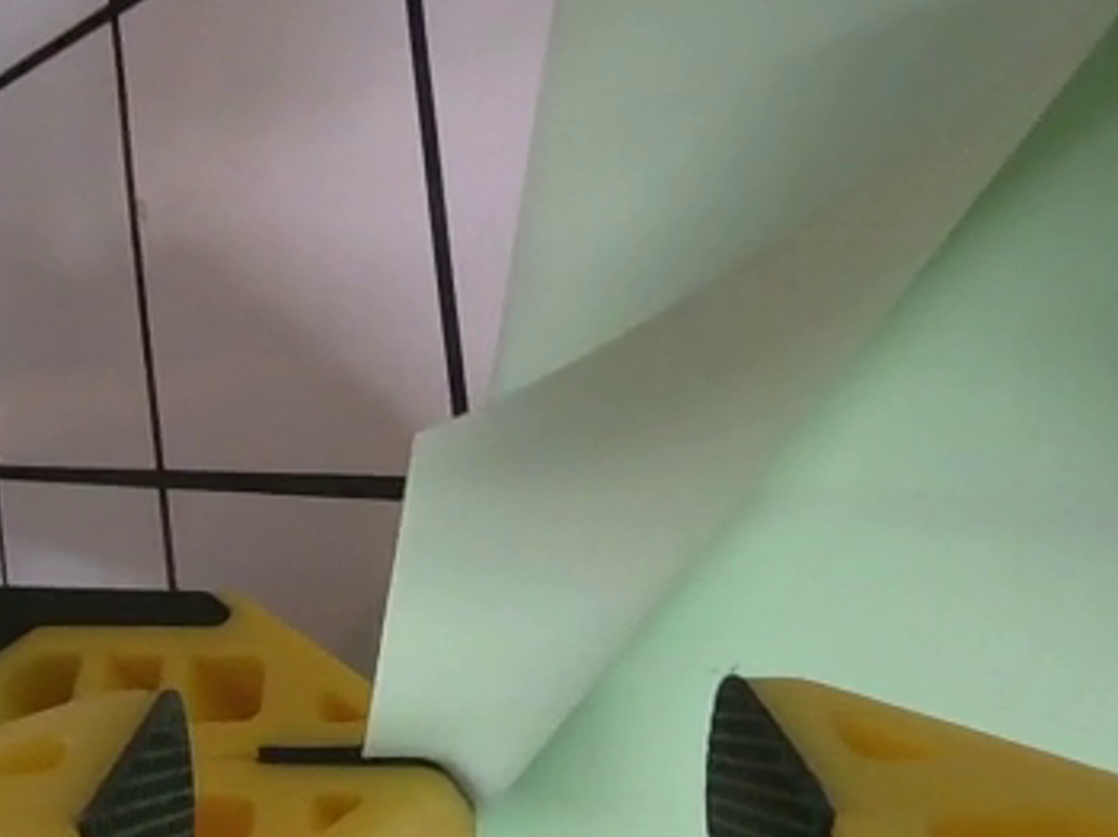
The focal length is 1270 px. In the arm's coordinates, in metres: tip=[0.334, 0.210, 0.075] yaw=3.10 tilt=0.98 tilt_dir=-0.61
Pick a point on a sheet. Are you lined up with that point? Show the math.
Sheet: at (940, 305)
Where the gripper would land if lowered straight down: (921, 604)
Error right in the image ≈ 0.003 m
Error up in the image ≈ 0.031 m
Image right, in the arm's axes = (cos(yaw), sin(yaw)) = (cos(3.10), sin(3.10)) = (-0.999, 0.042)
Image up, in the arm's axes = (-sin(yaw), cos(yaw)) = (-0.042, -0.999)
Move = error right * image right + error up * image up = 0.003 * (-0.999, 0.042) + 0.031 * (-0.042, -0.999) = (-0.004, -0.031) m
Target = tip + move = (0.334, 0.210) + (-0.004, -0.031) = (0.330, 0.179) m
Distance to move = sqrt((-0.004)^2 + (-0.031)^2) = 0.031 m
Lined up (within 0.02 m)? 0.031 >= 0.02, so no
